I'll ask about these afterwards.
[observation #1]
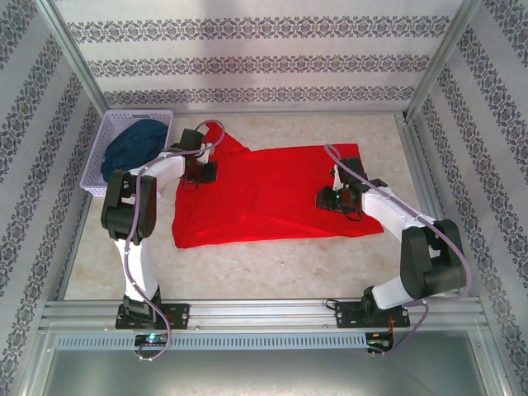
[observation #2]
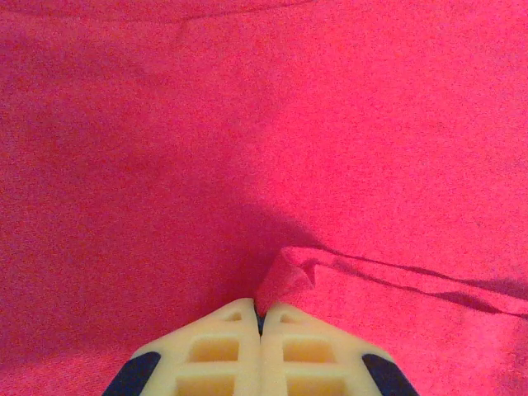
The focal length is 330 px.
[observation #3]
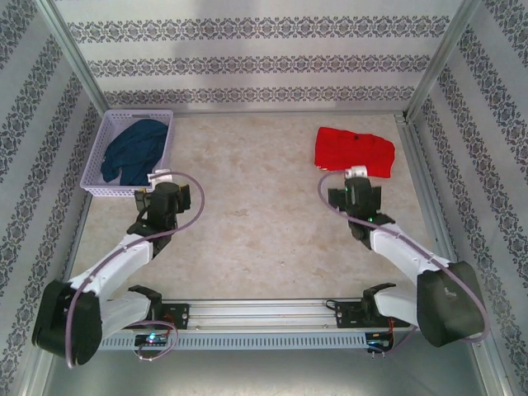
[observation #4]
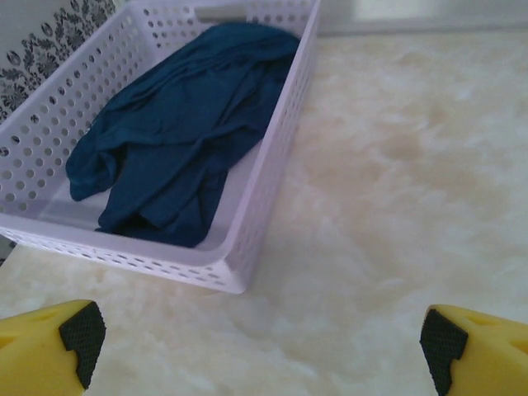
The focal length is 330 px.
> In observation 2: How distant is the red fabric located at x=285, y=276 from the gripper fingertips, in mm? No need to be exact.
18 mm.
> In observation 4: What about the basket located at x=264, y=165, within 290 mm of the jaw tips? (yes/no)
Yes.
